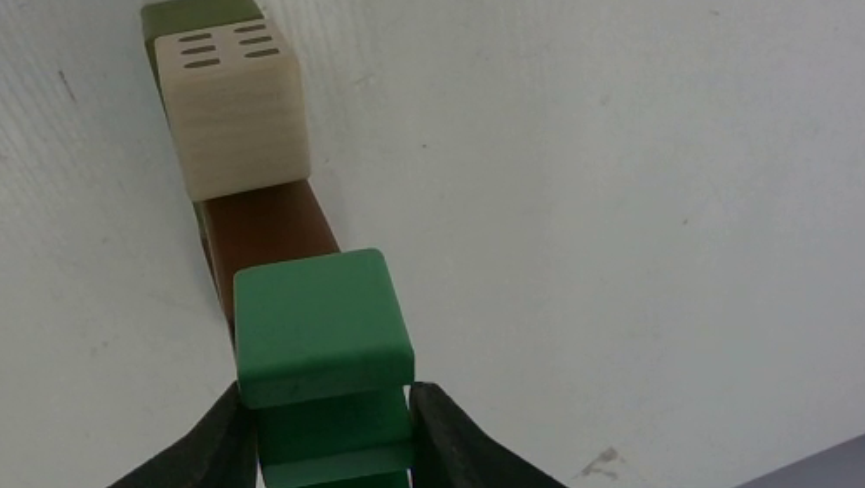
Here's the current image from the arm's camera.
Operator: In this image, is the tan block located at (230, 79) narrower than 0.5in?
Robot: no
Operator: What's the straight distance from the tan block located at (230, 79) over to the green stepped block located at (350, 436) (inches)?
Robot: around 2.9in
